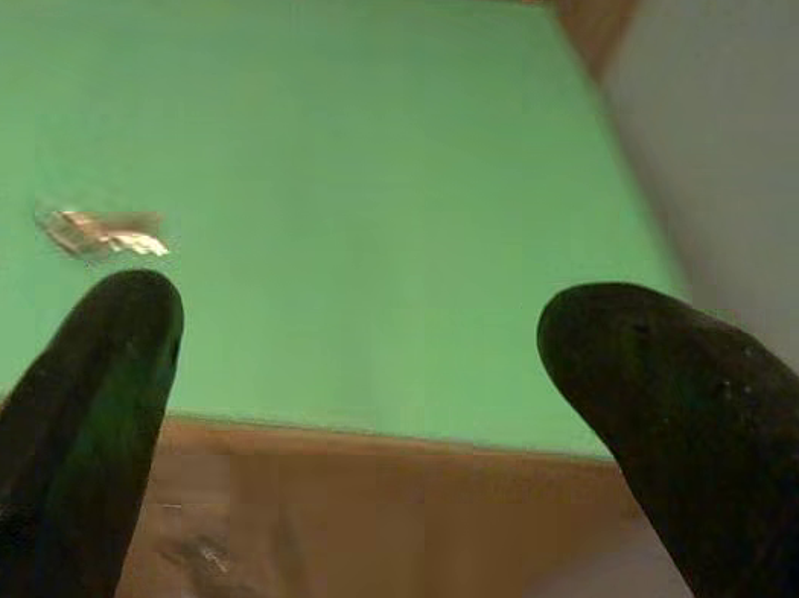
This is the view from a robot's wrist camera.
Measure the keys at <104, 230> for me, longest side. 5.1 centimeters
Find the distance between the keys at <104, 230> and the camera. 30.4 centimeters
